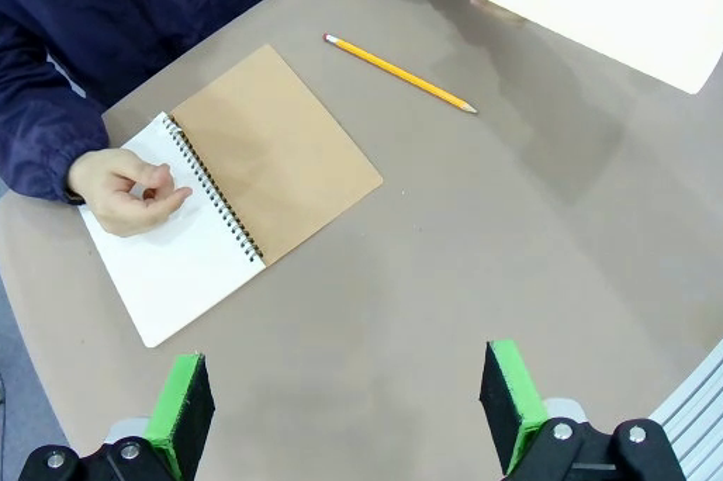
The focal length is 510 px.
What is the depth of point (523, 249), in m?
0.423
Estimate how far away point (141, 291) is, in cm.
49.0
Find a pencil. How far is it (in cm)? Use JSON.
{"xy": [342, 44], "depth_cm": 51.7}
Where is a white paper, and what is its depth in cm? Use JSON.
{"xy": [173, 272], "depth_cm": 48.8}
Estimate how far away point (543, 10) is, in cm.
34.3
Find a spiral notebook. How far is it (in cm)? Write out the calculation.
Position in the image: (273, 170)
Opposite edges: (107, 267), (325, 110)
Apparent size = sqrt((325 - 107)^2 + (267 - 110)^2) = 269 px
Physical size: about 27.9 cm
Depth = focal length * physical size / apparent size = 510 * 27.9 / 269 = 52.9 cm
